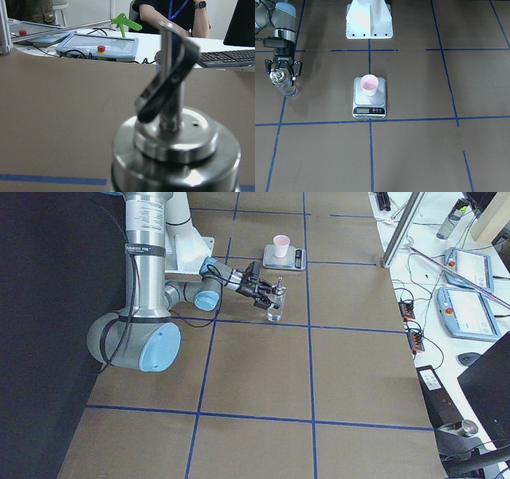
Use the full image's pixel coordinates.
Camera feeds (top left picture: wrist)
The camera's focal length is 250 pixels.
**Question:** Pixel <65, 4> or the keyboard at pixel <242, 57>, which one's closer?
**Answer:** keyboard at pixel <242, 57>

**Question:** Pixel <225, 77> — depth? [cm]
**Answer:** 61.4

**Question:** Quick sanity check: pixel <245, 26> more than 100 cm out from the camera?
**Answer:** Nope

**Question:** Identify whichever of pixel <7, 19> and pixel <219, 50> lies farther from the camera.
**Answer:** pixel <219, 50>

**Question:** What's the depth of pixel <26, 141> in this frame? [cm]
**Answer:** 36.9

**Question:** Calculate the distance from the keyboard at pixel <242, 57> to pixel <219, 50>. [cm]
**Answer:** 14.2

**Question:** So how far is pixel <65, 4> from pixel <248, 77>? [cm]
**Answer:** 187.3

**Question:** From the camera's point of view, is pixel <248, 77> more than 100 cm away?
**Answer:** Nope

